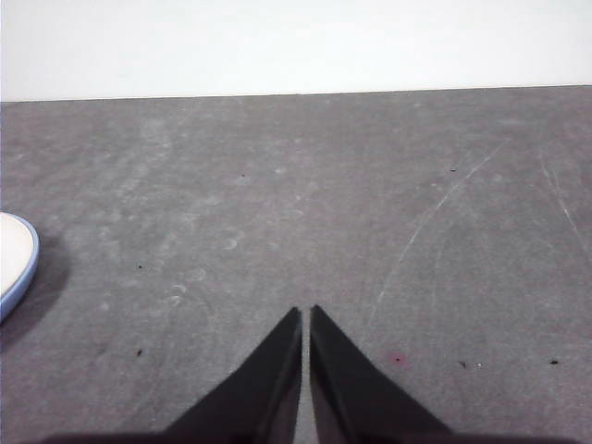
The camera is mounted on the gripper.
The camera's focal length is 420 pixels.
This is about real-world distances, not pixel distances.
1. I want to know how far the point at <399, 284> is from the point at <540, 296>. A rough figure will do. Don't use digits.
ninety-six millimetres
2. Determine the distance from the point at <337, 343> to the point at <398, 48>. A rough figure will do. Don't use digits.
six hundred fifty-five millimetres
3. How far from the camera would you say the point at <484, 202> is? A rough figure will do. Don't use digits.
three hundred ninety-eight millimetres
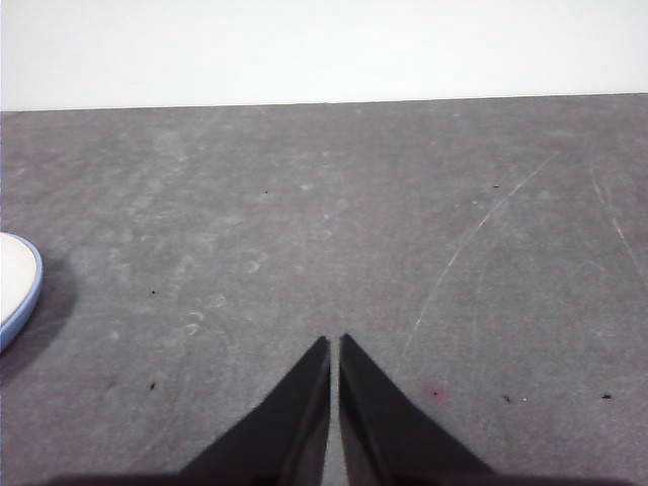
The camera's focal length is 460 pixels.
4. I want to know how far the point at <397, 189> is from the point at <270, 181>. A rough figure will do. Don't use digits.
one hundred thirty-three millimetres
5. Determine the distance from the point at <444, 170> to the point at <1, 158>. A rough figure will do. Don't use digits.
five hundred thirty-three millimetres
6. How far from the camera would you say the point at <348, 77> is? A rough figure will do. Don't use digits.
six hundred eighty-three millimetres
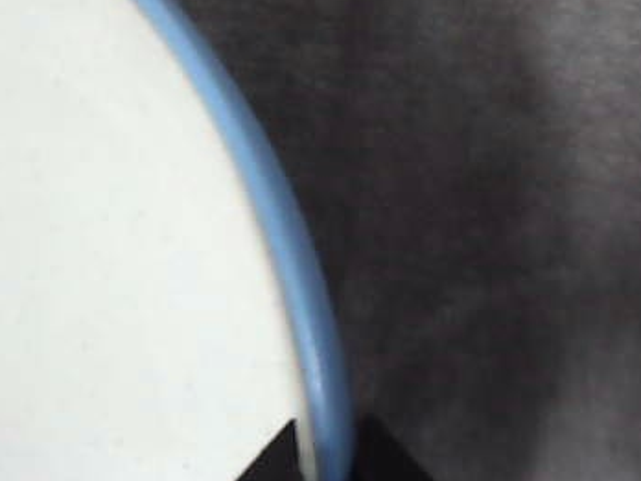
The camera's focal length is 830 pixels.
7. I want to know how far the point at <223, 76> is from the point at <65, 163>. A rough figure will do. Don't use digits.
fifty-five millimetres
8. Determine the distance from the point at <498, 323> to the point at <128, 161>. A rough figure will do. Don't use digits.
seventy-two millimetres
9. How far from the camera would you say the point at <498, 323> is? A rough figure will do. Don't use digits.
one hundred fifty-one millimetres
